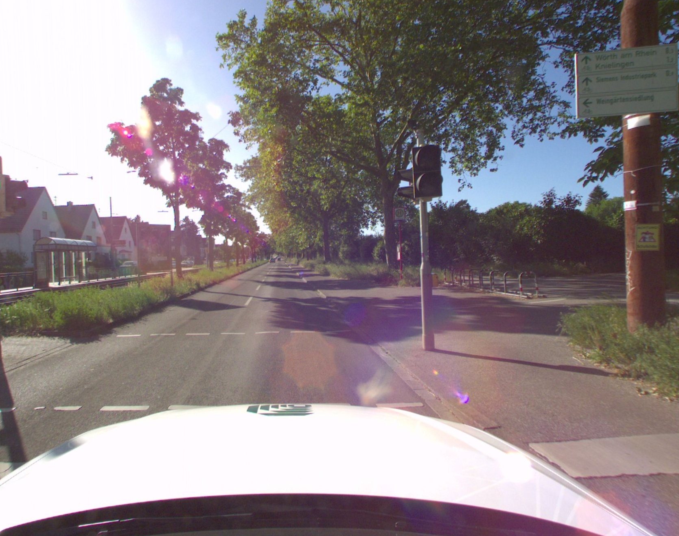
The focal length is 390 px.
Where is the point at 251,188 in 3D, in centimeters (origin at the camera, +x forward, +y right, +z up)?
(4055, -958, 835)

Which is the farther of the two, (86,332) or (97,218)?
(97,218)

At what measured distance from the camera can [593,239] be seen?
1834 centimetres

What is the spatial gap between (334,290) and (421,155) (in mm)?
10920

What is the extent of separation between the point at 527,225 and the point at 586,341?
14.5 m

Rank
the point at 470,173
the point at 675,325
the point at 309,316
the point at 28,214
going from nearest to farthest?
the point at 675,325 → the point at 309,316 → the point at 470,173 → the point at 28,214

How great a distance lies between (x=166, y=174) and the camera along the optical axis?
17599 mm

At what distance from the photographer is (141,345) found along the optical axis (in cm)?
643

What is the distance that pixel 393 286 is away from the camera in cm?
1689

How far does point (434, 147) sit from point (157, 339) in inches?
229

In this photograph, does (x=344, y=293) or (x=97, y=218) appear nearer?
(x=344, y=293)

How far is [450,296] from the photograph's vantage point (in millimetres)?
12467

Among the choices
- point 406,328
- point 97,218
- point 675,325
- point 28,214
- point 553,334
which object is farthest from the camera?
point 97,218

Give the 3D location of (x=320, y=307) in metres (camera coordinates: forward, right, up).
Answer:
(11.68, -0.65, -1.14)

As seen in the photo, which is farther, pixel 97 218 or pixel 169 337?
pixel 97 218

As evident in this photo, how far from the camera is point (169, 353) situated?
6.06 m

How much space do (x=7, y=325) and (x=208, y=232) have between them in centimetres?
2184

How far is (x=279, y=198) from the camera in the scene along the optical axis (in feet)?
105

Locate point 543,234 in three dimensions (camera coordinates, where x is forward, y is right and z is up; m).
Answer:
(18.52, 8.42, 1.45)

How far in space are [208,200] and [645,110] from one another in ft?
87.0

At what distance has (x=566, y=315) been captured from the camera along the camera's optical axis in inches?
245

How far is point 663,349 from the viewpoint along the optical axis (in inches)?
175

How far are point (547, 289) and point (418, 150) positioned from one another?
28.4 feet
